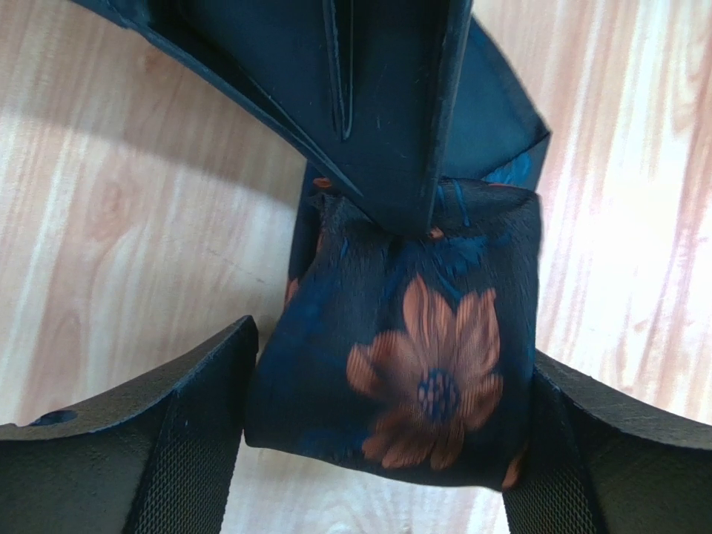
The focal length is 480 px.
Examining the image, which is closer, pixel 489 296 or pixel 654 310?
pixel 489 296

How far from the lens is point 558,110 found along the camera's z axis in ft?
0.56

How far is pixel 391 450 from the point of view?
0.10 meters

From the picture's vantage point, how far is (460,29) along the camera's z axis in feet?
0.27

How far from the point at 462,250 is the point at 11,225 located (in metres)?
0.13

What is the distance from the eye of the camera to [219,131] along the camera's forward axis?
0.15 meters

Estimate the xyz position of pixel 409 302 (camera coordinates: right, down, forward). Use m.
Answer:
(0.012, 0.008, 0.104)

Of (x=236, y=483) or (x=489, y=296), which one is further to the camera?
(x=236, y=483)

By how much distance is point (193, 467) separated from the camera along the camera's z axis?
0.10 m

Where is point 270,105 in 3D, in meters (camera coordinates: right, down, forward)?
(-0.018, -0.034, 0.102)

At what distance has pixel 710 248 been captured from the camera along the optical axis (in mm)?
181

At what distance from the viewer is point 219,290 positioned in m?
0.15

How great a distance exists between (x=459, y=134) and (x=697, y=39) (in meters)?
0.12

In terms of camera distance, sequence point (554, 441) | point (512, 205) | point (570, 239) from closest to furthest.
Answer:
point (554, 441) < point (512, 205) < point (570, 239)

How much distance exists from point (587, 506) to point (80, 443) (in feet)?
0.25

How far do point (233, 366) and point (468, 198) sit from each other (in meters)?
0.07

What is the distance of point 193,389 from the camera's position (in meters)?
0.10

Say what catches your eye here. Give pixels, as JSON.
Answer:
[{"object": "rolled tie", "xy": [424, 390]}]
